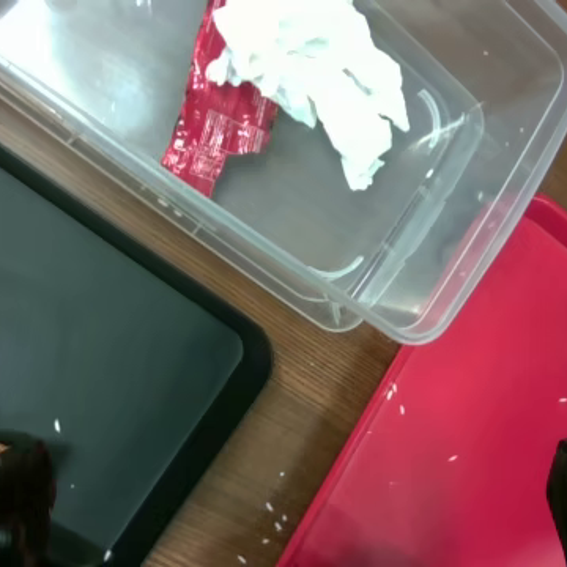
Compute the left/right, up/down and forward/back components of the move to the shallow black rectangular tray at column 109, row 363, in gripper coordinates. 11.3 centimetres to the left / 9.8 centimetres down / 17.4 centimetres forward
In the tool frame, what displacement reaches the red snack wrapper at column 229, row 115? 4.3 centimetres to the left / 3.1 centimetres up / 23.0 centimetres forward
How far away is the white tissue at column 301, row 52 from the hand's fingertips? 24.9 centimetres
